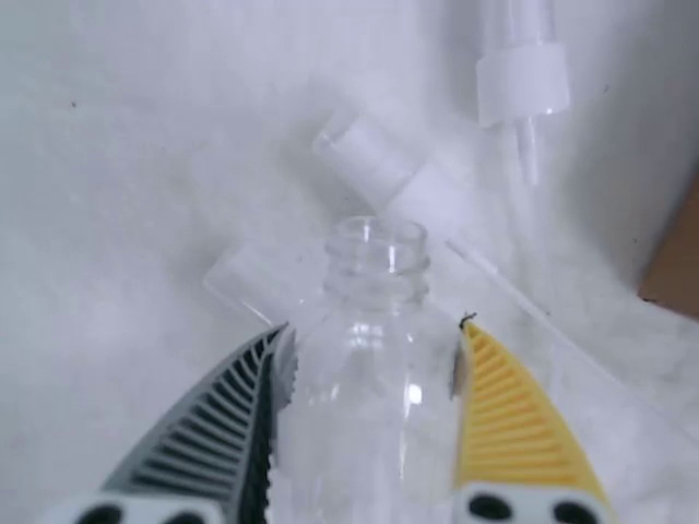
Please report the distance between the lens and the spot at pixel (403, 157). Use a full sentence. From the lens, the spot at pixel (403, 157) is about 5.4 inches away.
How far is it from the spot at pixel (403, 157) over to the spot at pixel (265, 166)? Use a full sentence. The spot at pixel (265, 166) lies at a distance from the spot at pixel (403, 157) of about 1.5 inches.
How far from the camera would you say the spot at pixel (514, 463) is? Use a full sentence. The spot at pixel (514, 463) has a depth from the camera of 4.0 inches.
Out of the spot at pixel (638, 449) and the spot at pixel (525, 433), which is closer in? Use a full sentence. Measured from the camera, the closer of the spot at pixel (638, 449) and the spot at pixel (525, 433) is the spot at pixel (525, 433).
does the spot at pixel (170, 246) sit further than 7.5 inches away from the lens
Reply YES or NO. NO.
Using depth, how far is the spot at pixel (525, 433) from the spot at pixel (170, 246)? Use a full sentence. The spot at pixel (525, 433) and the spot at pixel (170, 246) are 4.1 inches apart.
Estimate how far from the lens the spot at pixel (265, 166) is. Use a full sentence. The distance between the lens and the spot at pixel (265, 166) is 5.5 inches.
